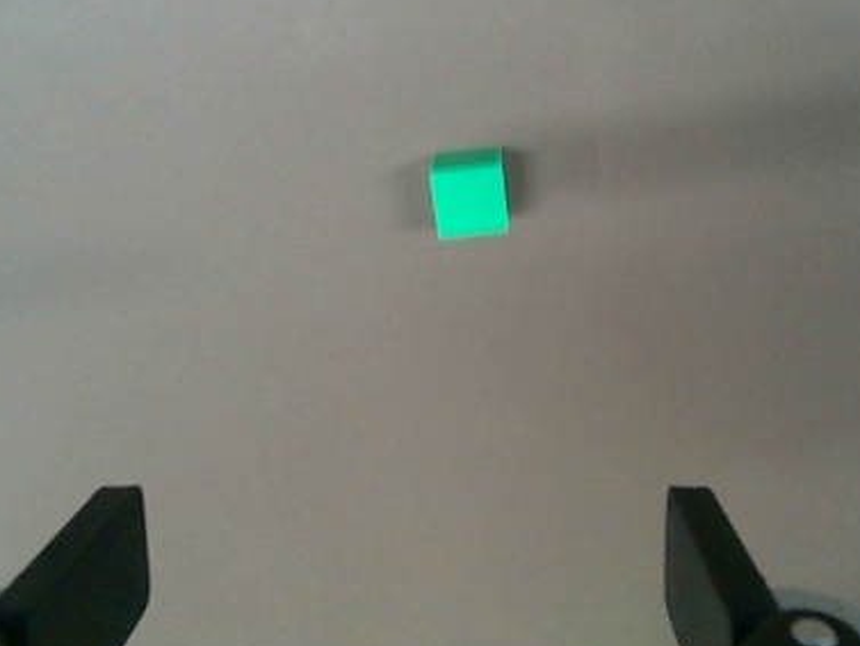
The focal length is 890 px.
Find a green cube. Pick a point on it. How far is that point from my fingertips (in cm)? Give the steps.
Where the fingertips would meet: pixel (407, 545), depth ≈ 16.4 cm
Green cube: pixel (468, 179), depth ≈ 41.2 cm
Ahead = object depth - fingertip depth = 41.2 - 16.4 = 24.8 cm
Right of the fingertips ≈ 1.3 cm
Down from the fingertips ≈ -7.7 cm
Straight-line distance = √(ahead² + right² + down²) = √(24.8² + 1.3² + (-7.7)²) = 26.0 cm
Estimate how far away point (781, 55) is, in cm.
40.5
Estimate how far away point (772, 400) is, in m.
0.464
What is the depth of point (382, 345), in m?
0.459
